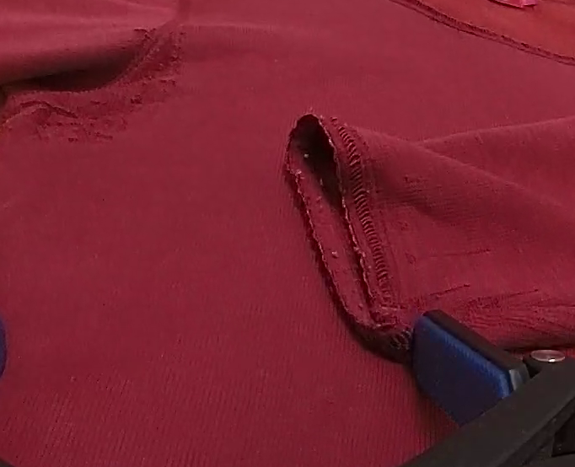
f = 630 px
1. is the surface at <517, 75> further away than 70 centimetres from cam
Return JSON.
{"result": false}
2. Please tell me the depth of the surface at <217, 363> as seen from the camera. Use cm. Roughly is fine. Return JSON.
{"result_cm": 15}
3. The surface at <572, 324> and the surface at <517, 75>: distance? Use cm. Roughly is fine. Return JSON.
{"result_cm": 15}
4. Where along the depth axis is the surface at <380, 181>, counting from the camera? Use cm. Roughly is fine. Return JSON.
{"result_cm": 20}
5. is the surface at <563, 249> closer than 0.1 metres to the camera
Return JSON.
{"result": false}
